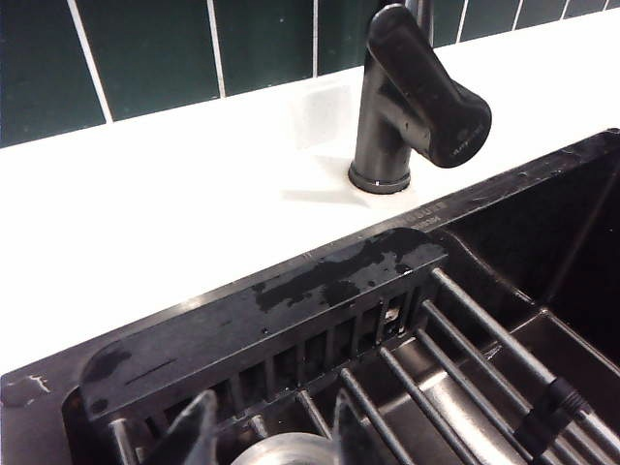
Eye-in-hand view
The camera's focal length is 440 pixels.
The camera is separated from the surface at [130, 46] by 0.264 meters.
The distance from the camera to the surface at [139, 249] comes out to 0.280 meters.
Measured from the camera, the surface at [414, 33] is 0.190 meters away.
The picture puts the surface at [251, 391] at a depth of 0.252 meters.
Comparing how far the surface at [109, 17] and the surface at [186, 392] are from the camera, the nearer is the surface at [186, 392].
